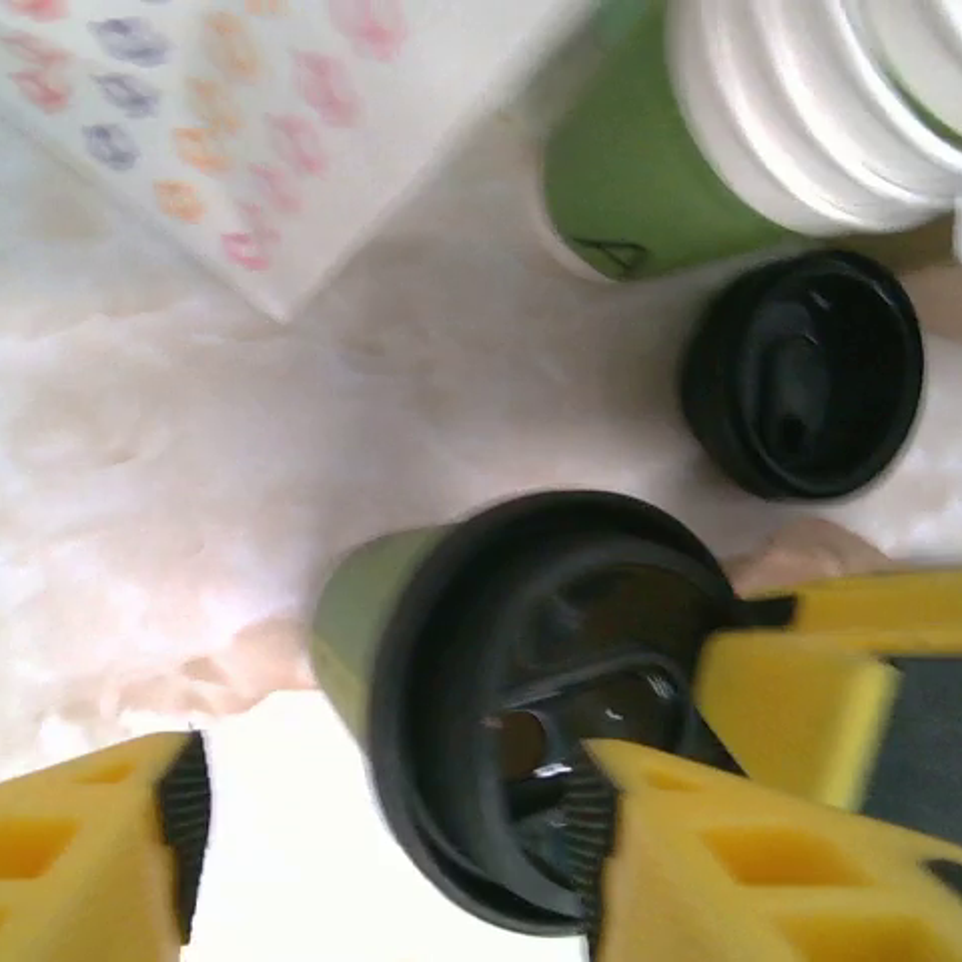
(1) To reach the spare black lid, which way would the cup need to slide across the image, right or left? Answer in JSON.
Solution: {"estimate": "right"}
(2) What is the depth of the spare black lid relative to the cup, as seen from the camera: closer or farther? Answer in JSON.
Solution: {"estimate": "farther"}
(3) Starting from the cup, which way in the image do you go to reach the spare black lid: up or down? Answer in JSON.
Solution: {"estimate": "up"}
